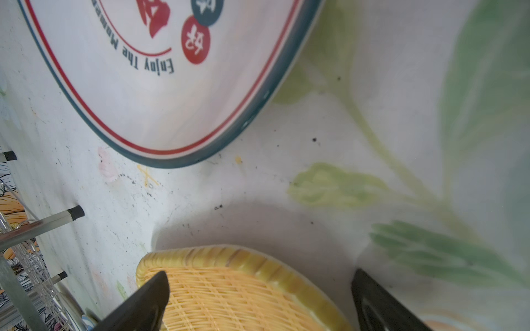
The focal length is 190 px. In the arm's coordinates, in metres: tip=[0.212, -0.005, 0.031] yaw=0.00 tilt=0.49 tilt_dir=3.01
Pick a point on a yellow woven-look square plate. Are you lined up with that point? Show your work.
Yellow woven-look square plate: pixel (229, 286)
Spot straight below the gripper: (261, 278)
Gap right in the image ≈ -0.021 m
Gap up in the image ≈ -0.018 m
Image right, in the arm's axes = (cos(yaw), sin(yaw)) = (cos(0.00), sin(0.00)) = (1.000, 0.000)
Image up, in the arm's axes = (-sin(yaw), cos(yaw)) = (0.000, 1.000)
Move = gap right · image right + gap up · image up = -0.021 · (1.000, 0.000) + (-0.018) · (0.000, 1.000) = (-0.021, -0.018) m
Goal = tip + move = (0.212, -0.005) + (-0.021, -0.018) = (0.191, -0.023) m
Distance to move = √((-0.021)² + (-0.018)²) = 0.028 m
Lined up (within 0.02 m)? 0.028 ≥ 0.02, so no
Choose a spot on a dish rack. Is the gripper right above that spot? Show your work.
Dish rack: pixel (43, 223)
Spot straight below the gripper: (261, 278)
Gap right in the image ≈ -0.298 m
Gap up in the image ≈ -0.061 m (as if seen from straight overhead; perspective puts the point's pixel above the landing spot)
Image right, in the arm's axes = (cos(yaw), sin(yaw)) = (cos(0.00), sin(0.00)) = (1.000, 0.000)
Image up, in the arm's axes = (-sin(yaw), cos(yaw)) = (0.000, 1.000)
Move = gap right · image right + gap up · image up = -0.298 · (1.000, 0.000) + (-0.061) · (0.000, 1.000) = (-0.298, -0.061) m
Goal = tip + move = (0.212, -0.005) + (-0.298, -0.061) = (-0.086, -0.066) m
Distance to move = √((-0.298)² + (-0.061)²) = 0.304 m
Lined up (within 0.02 m)? 0.304 ≥ 0.02, so no
